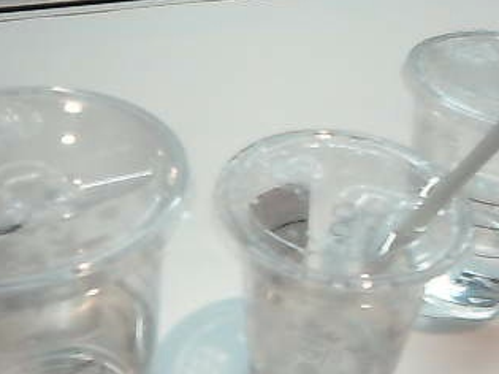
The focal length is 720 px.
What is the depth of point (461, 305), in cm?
35.9
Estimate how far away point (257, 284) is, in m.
0.259
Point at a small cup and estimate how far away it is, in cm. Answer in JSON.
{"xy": [312, 202], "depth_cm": 26.8}
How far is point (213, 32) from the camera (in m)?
0.638
